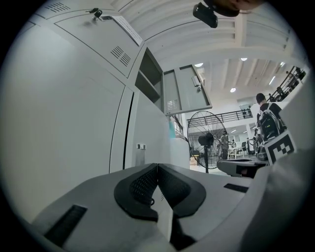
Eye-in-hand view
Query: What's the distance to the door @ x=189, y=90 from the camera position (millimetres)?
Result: About 390 mm
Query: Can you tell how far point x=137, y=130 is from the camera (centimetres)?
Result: About 19.8 cm
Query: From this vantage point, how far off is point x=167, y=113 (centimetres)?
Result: About 41.1 cm
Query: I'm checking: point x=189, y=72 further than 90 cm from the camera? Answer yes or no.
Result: No
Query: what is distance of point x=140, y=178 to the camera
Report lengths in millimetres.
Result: About 66 mm
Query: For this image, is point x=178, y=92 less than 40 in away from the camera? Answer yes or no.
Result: Yes
